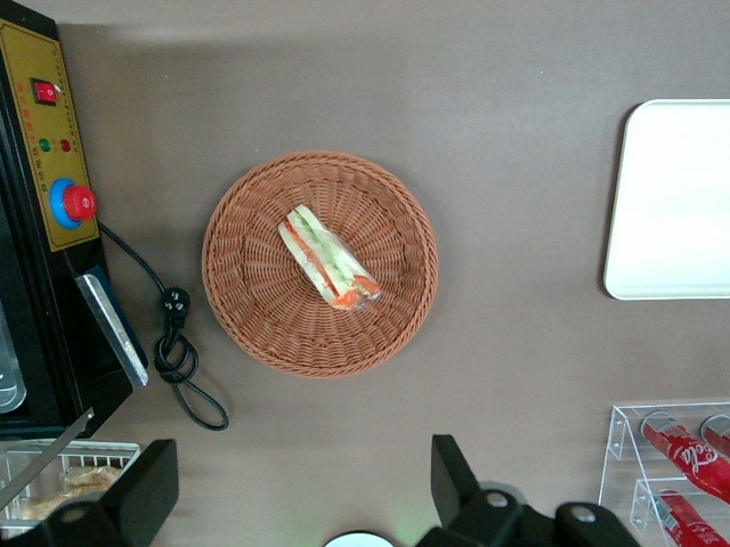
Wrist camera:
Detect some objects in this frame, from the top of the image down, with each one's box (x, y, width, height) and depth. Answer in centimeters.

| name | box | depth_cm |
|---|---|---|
| black and yellow oven | [0, 0, 147, 438] | 49.0 |
| white rectangular tray | [605, 100, 125, 200] | 60.6 |
| round wicker basket | [203, 150, 235, 227] | 59.6 |
| wrapped sandwich | [278, 205, 103, 105] | 51.6 |
| black power cord | [97, 221, 132, 210] | 58.6 |
| clear plastic bin | [599, 402, 131, 145] | 70.1 |
| red soda bottle | [640, 411, 90, 92] | 58.4 |
| packaged bread | [18, 466, 104, 54] | 62.8 |
| red soda bottle | [654, 490, 76, 57] | 57.0 |

